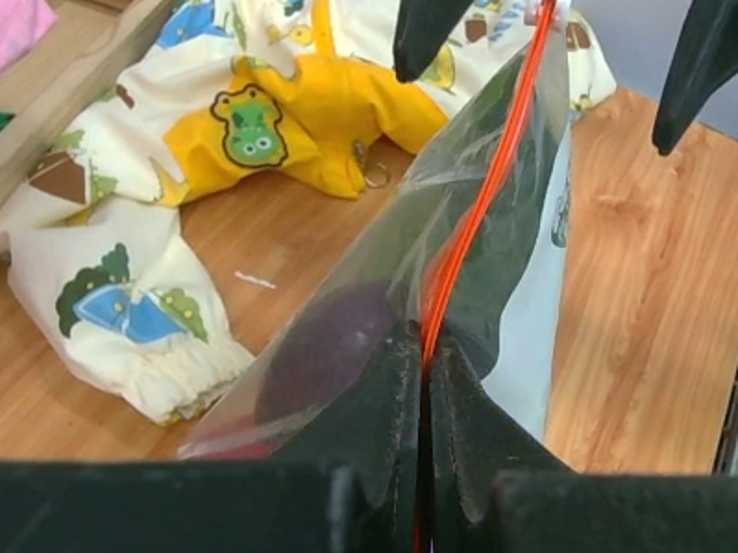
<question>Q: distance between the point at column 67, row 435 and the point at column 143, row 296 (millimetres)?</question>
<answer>78 millimetres.</answer>
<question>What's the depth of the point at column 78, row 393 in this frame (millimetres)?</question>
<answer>389 millimetres.</answer>
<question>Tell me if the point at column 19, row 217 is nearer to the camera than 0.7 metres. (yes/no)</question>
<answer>Yes.</answer>
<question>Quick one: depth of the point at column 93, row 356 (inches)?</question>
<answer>14.1 inches.</answer>
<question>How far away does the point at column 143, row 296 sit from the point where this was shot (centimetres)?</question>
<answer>38.5 centimetres.</answer>
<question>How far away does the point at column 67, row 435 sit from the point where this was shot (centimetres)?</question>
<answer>37.6 centimetres.</answer>
